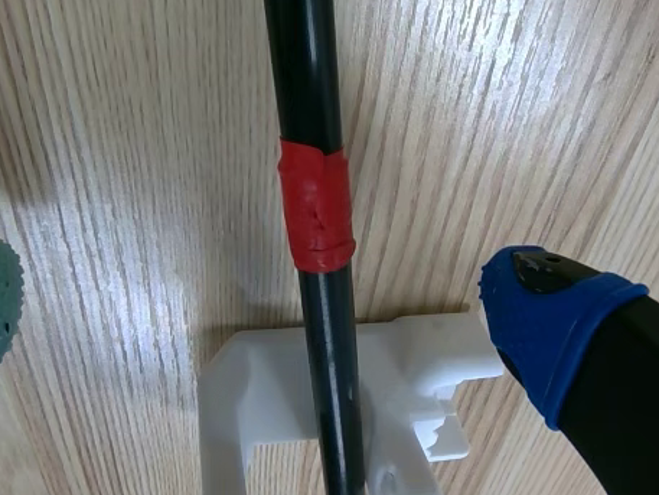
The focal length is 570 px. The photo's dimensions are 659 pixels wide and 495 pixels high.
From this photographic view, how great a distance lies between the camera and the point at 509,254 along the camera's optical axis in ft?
0.325

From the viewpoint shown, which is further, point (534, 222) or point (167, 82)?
point (534, 222)

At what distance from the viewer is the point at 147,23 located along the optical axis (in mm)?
108

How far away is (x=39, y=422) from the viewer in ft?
0.557

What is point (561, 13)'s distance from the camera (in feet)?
0.407

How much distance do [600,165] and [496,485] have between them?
0.534 ft

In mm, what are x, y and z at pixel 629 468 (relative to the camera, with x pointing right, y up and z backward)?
(40, -29, -76)

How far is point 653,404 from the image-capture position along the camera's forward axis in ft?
0.237

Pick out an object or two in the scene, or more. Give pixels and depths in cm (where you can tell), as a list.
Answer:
- small white stand (250,437): 15.4 cm
- black rod (310,91): 9.4 cm
- red tape band (315,205)

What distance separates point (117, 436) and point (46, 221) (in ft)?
0.282

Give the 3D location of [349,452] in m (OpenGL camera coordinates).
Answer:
(0.005, -0.051, -0.140)

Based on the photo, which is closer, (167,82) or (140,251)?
(167,82)

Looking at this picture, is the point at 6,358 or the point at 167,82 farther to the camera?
the point at 6,358

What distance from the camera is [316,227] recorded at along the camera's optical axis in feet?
0.346

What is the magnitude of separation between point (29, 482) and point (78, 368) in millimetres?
61

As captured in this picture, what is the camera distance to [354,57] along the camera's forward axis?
0.121 m

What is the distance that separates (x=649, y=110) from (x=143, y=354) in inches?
5.94

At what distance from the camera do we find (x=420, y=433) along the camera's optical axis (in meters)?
0.156
